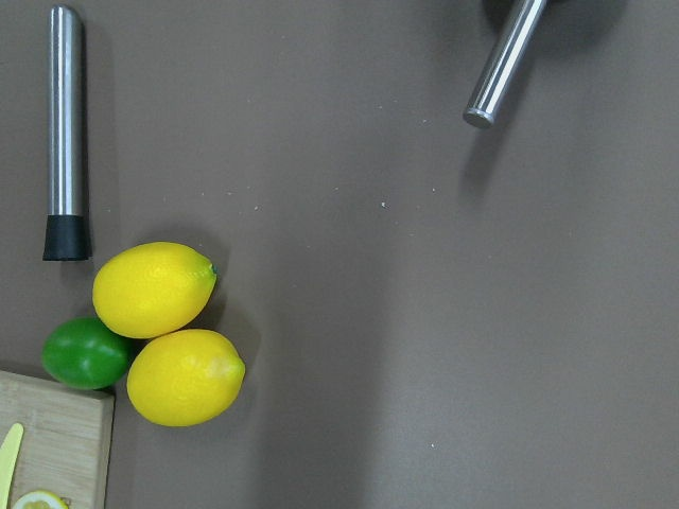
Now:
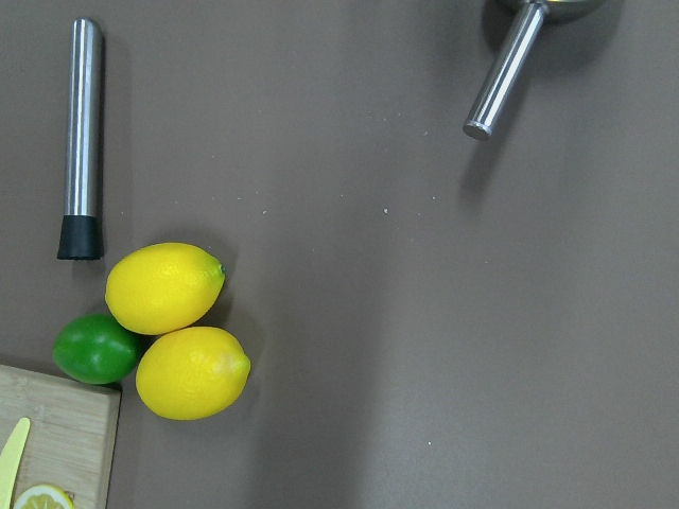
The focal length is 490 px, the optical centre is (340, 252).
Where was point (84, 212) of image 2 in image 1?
[69, 211]
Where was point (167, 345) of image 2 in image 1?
[158, 350]
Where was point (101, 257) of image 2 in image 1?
[89, 257]
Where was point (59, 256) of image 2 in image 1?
[46, 257]
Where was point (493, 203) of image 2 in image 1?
[497, 194]
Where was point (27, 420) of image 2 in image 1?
[19, 426]
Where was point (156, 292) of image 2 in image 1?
[144, 295]
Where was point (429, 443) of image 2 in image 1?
[432, 445]
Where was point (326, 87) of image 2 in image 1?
[318, 74]
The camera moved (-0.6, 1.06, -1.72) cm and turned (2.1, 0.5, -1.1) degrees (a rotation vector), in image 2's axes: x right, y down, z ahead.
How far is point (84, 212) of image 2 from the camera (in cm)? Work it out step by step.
Same point in image 1: (69, 211)
Lens distortion: small
Corrected for the turn = (69, 211) rotated by (-2.1, -0.5, 1.1) degrees = (65, 224)
Disparity in x = 65 - 84 = -19 px
Pixels from centre = 65 - 340 = -275 px
Depth = (focal length × move right - pixels from centre × move ahead) / disparity = (490 × (-0.6) - (-275) × (-1.72)) / (-19) = (-294 - 473) / (-19) = -767 / (-19) = 40.4 cm
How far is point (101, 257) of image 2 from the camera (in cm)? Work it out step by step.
Same point in image 1: (89, 257)
Lens distortion: small
Corrected for the turn = (89, 257) rotated by (-2.1, -0.5, 1.1) degrees = (83, 270)
Disparity in x = 83 - 101 = -18 px
Pixels from centre = 83 - 340 = -257 px
Depth = (focal length × move right - pixels from centre × move ahead) / disparity = (490 × (-0.6) - (-257) × (-1.72)) / (-18) = (-294 - 442.04) / (-18) = -736.04 / (-18) = 40.9 cm
